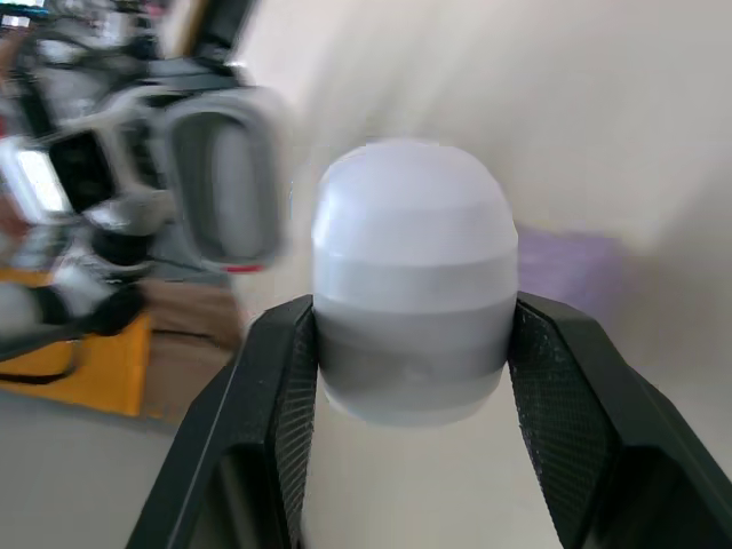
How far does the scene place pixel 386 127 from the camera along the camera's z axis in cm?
31.8

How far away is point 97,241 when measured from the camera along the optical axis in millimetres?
373

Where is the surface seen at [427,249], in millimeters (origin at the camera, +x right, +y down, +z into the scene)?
(10, -5, 78)

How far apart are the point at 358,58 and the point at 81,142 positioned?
232 millimetres

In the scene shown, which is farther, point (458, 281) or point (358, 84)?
point (358, 84)

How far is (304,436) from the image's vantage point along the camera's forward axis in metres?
0.076

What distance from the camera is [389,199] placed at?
80mm

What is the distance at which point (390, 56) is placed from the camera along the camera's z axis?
1.086 ft

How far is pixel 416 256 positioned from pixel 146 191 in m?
0.238

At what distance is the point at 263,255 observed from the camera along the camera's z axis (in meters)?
0.168

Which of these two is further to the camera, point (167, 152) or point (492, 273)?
point (167, 152)

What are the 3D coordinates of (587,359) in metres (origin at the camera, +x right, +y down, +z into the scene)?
(0.032, 0.012, 0.066)

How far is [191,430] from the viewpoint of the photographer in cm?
6.1

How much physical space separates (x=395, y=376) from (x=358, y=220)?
0.030 metres

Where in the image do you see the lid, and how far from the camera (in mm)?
(412, 297), 80 mm

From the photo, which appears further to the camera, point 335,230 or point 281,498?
point 335,230

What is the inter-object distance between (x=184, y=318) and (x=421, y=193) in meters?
0.808

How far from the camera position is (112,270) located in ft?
1.291
